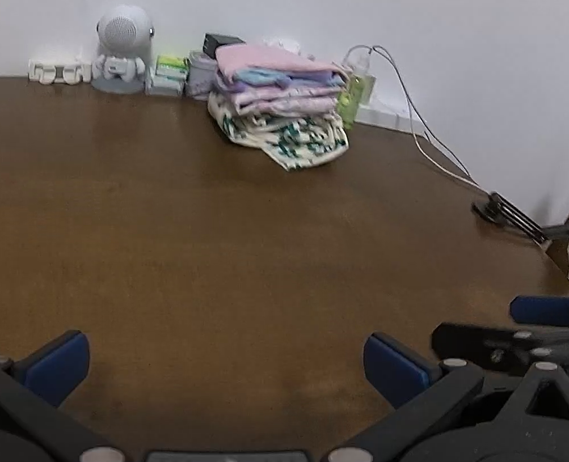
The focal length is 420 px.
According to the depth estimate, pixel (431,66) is 30.1 inches from the camera.
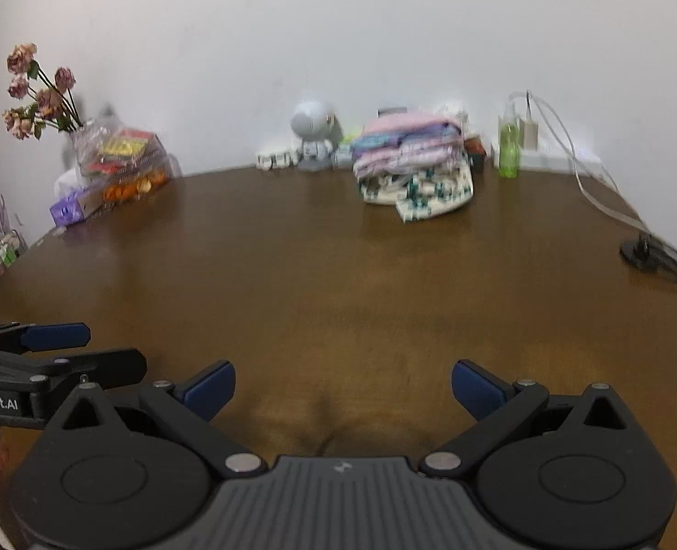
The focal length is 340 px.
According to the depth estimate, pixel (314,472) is 2.1 inches from the camera.
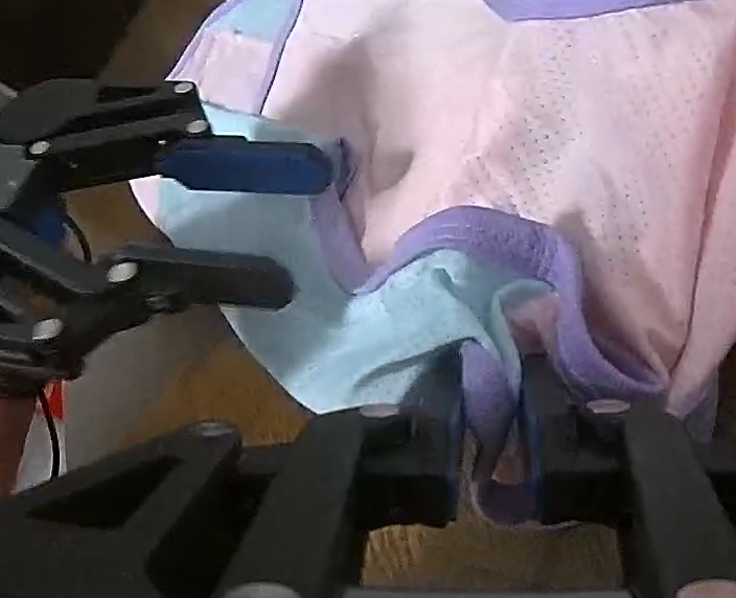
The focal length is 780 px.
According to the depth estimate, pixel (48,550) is 2.6 inches from the camera.
